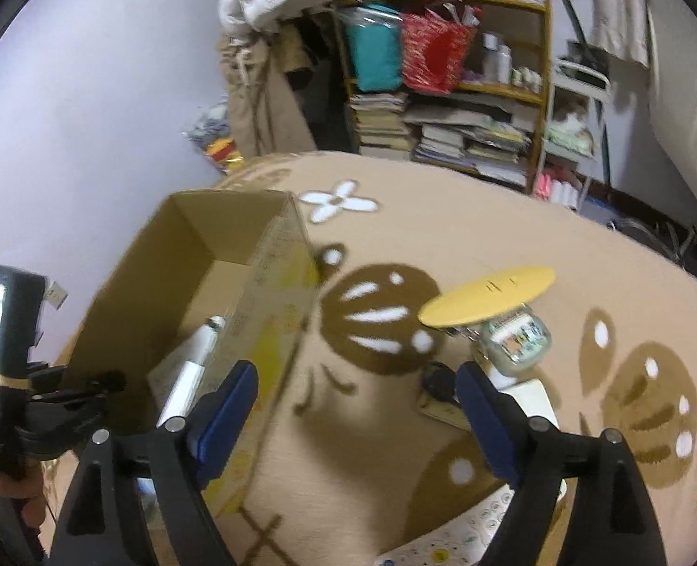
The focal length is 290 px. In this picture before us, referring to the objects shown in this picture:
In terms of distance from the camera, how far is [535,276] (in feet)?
0.76

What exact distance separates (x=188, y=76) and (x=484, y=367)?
1.36 m

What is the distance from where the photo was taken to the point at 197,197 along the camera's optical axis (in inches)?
9.30

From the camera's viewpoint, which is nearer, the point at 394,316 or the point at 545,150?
the point at 394,316

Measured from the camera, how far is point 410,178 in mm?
389

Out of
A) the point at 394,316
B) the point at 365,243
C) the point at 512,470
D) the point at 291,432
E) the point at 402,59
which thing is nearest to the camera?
the point at 512,470

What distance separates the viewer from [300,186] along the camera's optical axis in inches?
16.30

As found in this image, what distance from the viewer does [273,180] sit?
0.45 m

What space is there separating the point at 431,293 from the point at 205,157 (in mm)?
1250

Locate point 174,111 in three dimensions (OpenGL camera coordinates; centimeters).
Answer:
(-71.6, 70.2, -87.7)

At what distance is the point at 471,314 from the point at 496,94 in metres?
0.89

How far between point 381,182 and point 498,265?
201 mm

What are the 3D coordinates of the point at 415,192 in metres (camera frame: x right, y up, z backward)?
(0.088, 0.120, -0.364)

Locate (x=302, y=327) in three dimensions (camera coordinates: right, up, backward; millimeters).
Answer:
(-42, -41, -264)

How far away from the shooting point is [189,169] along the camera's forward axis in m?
1.07

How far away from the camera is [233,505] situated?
0.16 meters

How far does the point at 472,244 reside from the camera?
0.29 m

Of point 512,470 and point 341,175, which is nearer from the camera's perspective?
point 512,470

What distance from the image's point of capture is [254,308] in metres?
0.17

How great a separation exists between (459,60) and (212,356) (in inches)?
35.87

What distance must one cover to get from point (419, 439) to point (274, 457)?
11.4 centimetres

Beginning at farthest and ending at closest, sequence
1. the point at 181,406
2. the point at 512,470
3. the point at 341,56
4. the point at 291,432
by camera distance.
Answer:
the point at 341,56 → the point at 291,432 → the point at 181,406 → the point at 512,470

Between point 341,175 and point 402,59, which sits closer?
point 341,175
